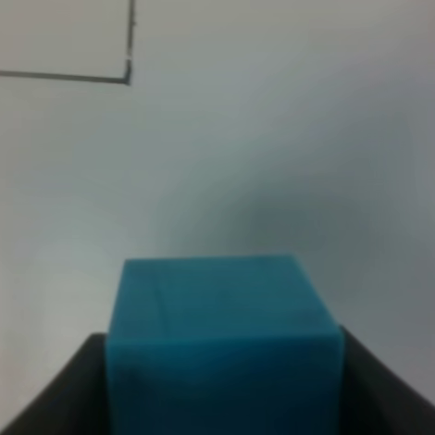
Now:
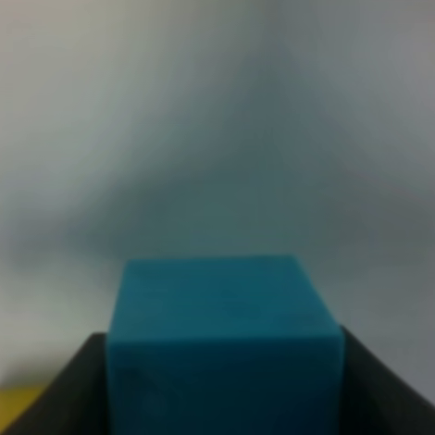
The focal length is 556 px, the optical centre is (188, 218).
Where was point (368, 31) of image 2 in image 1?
out of view
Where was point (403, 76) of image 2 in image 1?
[1, 155]
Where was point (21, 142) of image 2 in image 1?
out of view
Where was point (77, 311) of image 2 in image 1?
out of view
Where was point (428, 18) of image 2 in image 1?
[18, 121]
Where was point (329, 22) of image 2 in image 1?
out of view
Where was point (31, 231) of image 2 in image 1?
out of view
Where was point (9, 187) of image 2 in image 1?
out of view
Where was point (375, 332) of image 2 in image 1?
out of view
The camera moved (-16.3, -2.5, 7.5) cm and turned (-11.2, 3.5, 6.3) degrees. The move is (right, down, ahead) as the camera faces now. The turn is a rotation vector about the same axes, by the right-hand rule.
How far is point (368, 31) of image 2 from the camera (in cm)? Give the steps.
In image 1: out of view, so can't triangulate
Depth ≈ 15.6 cm
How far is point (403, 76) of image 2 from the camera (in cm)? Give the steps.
In image 1: (1, 155)
Lens distortion: small
Without the rotation = (1, 155) rotated by (11.2, -3.5, -6.3) degrees = (-58, 63)
Disparity in x = -58 - 403 = -461 px
Pixels from centre = -58 - 188 = -246 px
Depth = (focal length × move right - pixels from centre × move ahead) / disparity = (556 × (-16.3) - (-246) × 7.5) / (-461) = (-9062.8 - (-1845)) / (-461) = -7217.8 / (-461) = 15.7 cm
